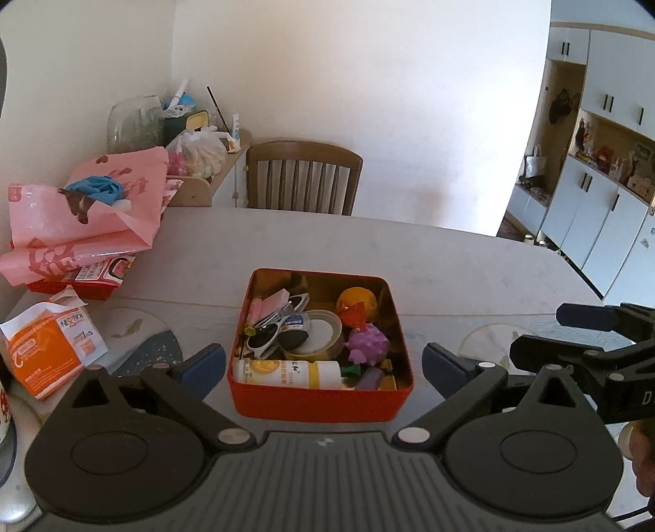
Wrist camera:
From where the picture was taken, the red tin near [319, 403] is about 11.1 inches away.
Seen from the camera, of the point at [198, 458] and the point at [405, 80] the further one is the point at [405, 80].
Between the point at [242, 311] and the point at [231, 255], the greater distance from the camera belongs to the point at [231, 255].
